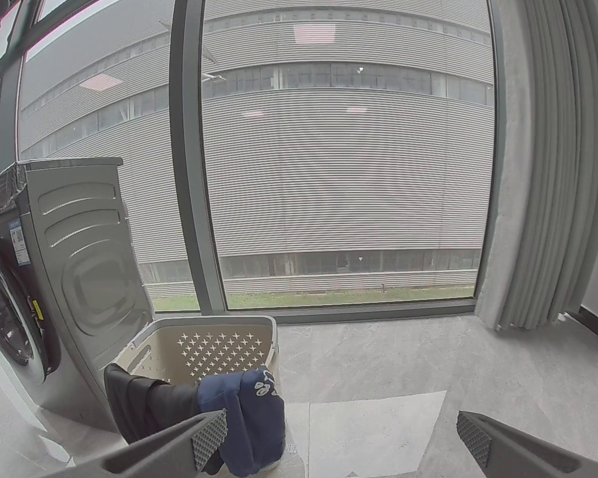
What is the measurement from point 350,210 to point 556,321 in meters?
1.360

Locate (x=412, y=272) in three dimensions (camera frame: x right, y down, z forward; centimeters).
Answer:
(59.8, 16.3, 122.1)

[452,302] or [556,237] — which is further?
[452,302]

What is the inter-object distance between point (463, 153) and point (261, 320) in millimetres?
1200

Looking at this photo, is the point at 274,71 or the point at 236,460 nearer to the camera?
the point at 236,460

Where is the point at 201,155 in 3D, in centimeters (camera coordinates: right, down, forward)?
(-45.3, -39.3, 114.2)

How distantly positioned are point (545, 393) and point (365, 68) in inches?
60.50

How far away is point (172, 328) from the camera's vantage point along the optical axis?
652mm

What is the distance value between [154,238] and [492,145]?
5.909ft

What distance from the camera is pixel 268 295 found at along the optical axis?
1295 mm

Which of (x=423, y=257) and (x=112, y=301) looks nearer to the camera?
(x=112, y=301)

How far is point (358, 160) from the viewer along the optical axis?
1.124 m

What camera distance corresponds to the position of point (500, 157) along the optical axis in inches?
39.52

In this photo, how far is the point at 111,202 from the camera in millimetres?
743

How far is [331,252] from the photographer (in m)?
1.226

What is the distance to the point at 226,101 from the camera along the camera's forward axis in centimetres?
109.9

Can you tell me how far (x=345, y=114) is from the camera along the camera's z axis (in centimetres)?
108.3

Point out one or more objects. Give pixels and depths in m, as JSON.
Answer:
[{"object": "pale curtain", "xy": [547, 163], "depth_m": 0.746}]
